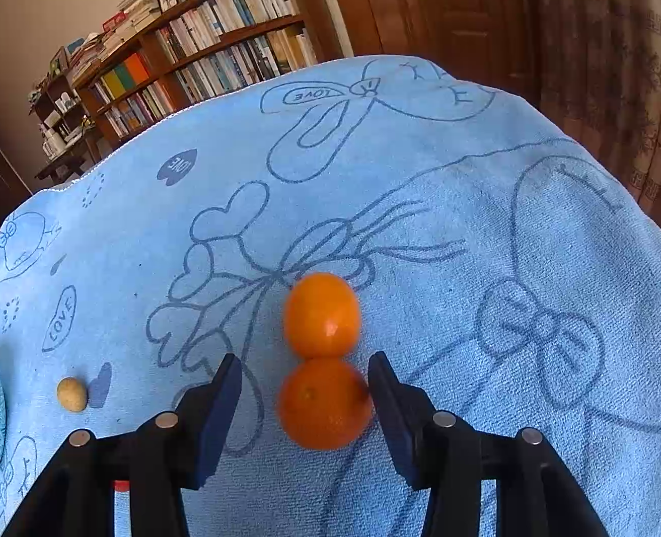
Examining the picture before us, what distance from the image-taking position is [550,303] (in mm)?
128

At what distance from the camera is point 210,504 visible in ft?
0.364

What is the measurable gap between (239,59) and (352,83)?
108.4cm

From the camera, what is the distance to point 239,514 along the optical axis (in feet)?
0.350

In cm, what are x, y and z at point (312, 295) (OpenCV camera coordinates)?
(-0.8, 1.2, 14.1)

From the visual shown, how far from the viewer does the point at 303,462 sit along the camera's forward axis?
0.120 m

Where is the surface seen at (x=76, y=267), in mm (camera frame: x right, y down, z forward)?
(-298, -5, 275)

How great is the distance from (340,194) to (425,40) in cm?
120.0

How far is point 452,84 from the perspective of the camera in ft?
0.940

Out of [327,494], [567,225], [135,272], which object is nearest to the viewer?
[327,494]

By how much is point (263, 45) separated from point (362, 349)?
1.329 meters

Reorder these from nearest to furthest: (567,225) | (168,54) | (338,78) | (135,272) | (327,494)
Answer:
(327,494)
(567,225)
(135,272)
(338,78)
(168,54)

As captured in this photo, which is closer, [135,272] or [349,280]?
[349,280]

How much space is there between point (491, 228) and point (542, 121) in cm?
13.6

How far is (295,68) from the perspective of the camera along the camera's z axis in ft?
3.516

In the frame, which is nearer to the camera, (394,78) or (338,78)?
(394,78)

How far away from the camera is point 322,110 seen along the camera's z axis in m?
0.322

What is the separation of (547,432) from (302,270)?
0.535 feet

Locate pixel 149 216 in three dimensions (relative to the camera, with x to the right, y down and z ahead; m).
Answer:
(-0.192, -0.058, 0.287)

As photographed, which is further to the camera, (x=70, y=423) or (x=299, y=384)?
(x=70, y=423)

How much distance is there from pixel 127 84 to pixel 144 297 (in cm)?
187.4

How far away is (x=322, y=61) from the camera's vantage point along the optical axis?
102.5 centimetres

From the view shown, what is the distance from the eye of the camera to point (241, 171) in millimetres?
283
